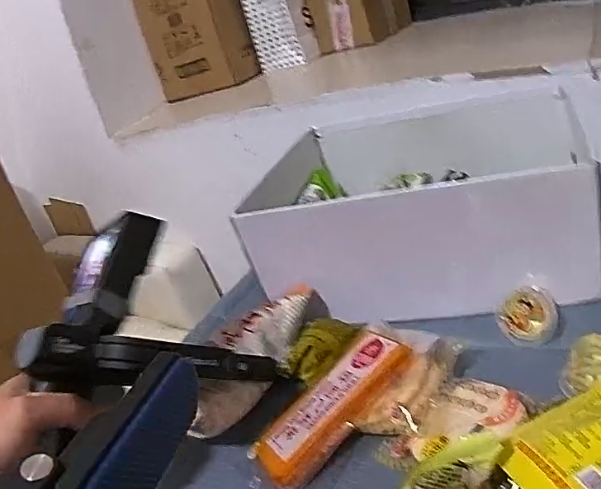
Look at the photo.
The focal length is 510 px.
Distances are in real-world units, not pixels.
I'd like to know the distance between the spot at pixel column 115, row 18 and the spot at pixel column 134, row 11.
Around 5.6 centimeters.
Of the spot at pixel column 115, row 18 and the spot at pixel column 394, row 473, which has the smaller depth?
The spot at pixel column 394, row 473.
Check if the spot at pixel column 404, row 205 is closer to camera than the spot at pixel column 198, row 366.
Nope.
How distant is the spot at pixel column 404, row 205 from the spot at pixel column 336, row 239?
Around 6.4 centimeters.
Does the spot at pixel column 134, row 11 sit beyond the 60 centimeters mark from the camera?
Yep.
Estimate the camera's range to the spot at pixel column 54, row 171.
Around 123.6 centimeters.
Please report the distance between the lens and the spot at pixel column 336, row 239.
Around 39.1 centimeters.
